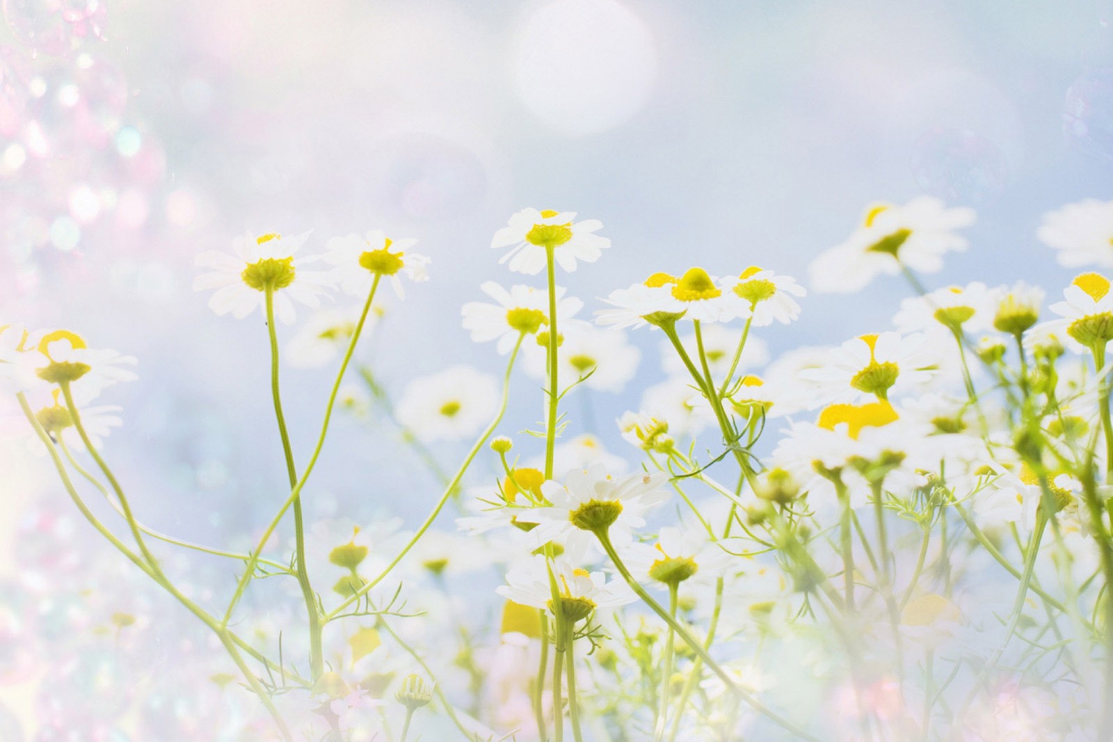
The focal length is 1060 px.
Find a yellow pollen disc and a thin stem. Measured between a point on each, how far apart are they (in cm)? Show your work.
Yellow pollen disc: at (857, 416), depth ≈ 16.9 cm
Thin stem: at (298, 505), depth ≈ 17.6 cm
Offset in the image plane ≈ 9.2 cm
Depth offset = 17.6 - 16.9 = 0.7 cm
Distance = √(offset in the image plane² + depth offset²) = √(9.2² + 0.7²) = 9.2 cm
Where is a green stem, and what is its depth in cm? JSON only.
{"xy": [443, 496], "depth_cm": 18.6}
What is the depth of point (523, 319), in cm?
23.8
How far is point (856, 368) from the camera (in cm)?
19.1
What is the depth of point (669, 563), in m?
0.191
